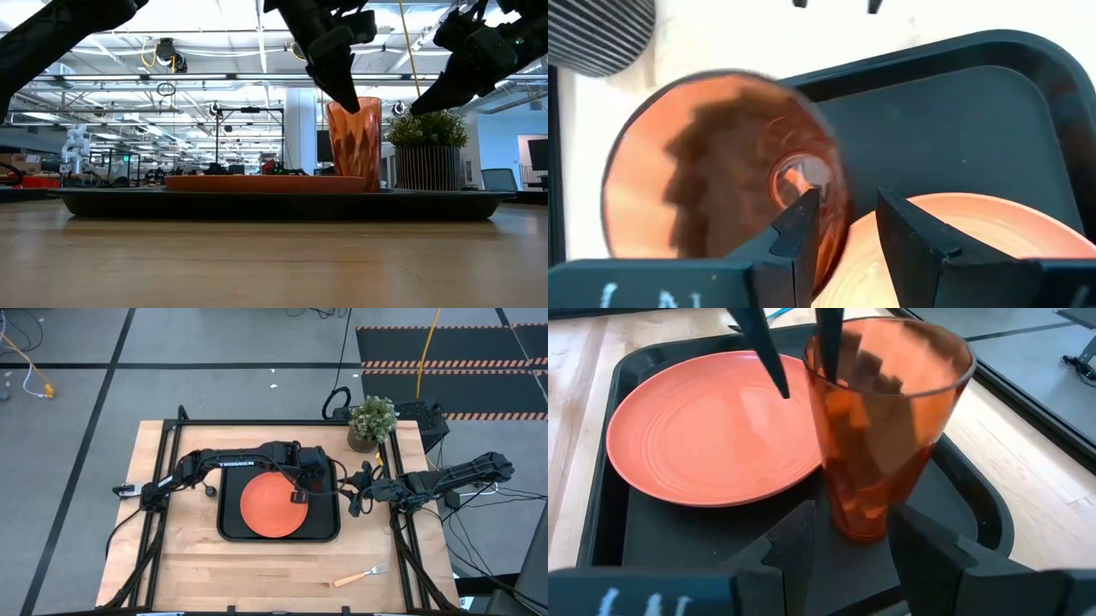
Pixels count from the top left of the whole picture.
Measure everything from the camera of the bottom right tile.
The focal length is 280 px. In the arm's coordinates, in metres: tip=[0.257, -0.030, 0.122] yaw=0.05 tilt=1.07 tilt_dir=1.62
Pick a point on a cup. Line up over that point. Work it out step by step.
Cup: at (877, 427)
Where the gripper would land: (836, 601)
Offset right in the picture ~ 0.016 m
Offset up in the picture ~ 0.043 m
Picture right, in the arm's axes = (cos(yaw), sin(yaw)) = (cos(0.05), sin(0.05)) = (0.999, 0.050)
Picture up, in the arm's axes = (-sin(yaw), cos(yaw)) = (-0.050, 0.999)
Move = offset right * picture right + offset up * picture up = 0.016 * (0.999, 0.050) + 0.043 * (-0.050, 0.999) = (0.014, 0.044) m
Goal = tip + move = (0.257, -0.030) + (0.014, 0.044) = (0.271, 0.014) m
Length of the move = sqrt(0.014**2 + 0.044**2) = 0.046 m
Already lined up (within 0.02 m)? 0.046 >= 0.02, so no
